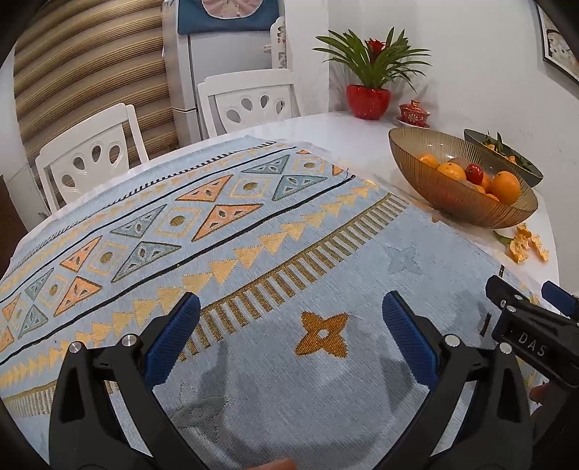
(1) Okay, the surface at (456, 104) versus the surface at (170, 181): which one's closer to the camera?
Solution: The surface at (170, 181).
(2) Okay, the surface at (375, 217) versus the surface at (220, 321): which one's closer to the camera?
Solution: The surface at (220, 321).
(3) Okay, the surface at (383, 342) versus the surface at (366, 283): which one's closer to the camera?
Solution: The surface at (383, 342).
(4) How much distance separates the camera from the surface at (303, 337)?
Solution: About 5.5 inches.
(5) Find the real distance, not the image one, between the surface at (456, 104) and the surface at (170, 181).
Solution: About 32.1 inches.
